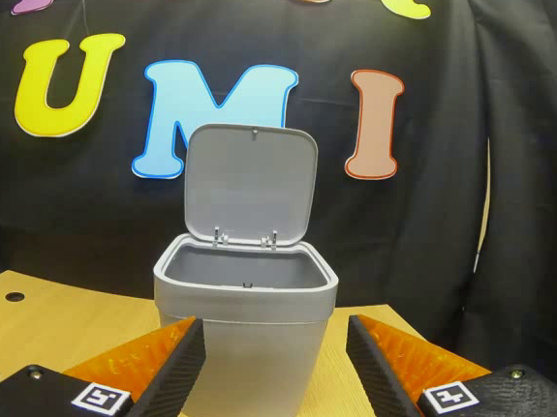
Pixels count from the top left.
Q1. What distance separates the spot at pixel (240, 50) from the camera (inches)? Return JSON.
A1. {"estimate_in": 24.2}

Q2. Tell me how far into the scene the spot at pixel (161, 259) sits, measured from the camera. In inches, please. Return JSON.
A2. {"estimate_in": 13.2}

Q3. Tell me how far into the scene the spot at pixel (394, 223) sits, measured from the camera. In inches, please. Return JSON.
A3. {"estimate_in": 30.6}

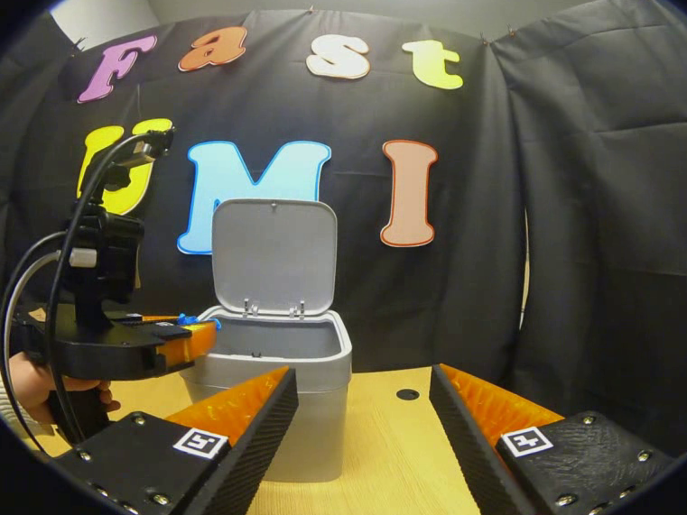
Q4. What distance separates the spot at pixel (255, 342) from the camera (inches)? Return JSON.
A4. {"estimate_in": 17.3}

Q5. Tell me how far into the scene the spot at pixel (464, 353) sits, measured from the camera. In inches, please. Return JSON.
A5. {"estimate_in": 29.7}

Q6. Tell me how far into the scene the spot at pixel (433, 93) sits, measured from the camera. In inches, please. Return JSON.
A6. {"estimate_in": 26.7}

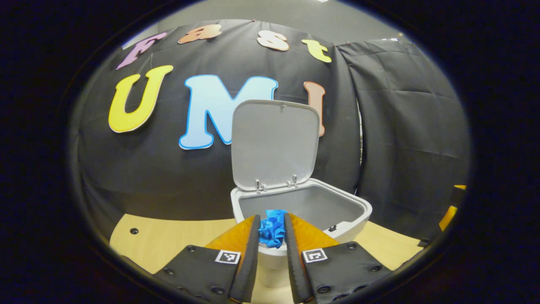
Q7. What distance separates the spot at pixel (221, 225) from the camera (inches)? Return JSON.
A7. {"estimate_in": 19.4}

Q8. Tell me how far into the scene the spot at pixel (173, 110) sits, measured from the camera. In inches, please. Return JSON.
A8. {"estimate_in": 15.9}

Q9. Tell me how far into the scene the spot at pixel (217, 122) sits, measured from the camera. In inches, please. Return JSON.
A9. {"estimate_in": 18.6}

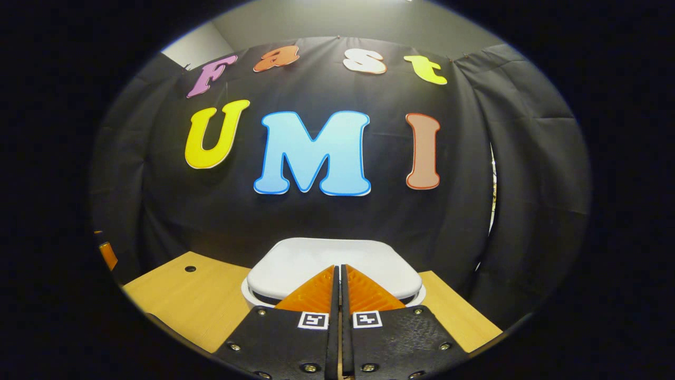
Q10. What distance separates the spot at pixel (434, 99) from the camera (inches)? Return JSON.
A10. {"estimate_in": 19.4}

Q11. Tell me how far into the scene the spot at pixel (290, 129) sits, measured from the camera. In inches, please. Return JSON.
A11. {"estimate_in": 18.4}

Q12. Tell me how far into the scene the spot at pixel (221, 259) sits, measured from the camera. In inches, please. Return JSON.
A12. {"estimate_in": 20.7}

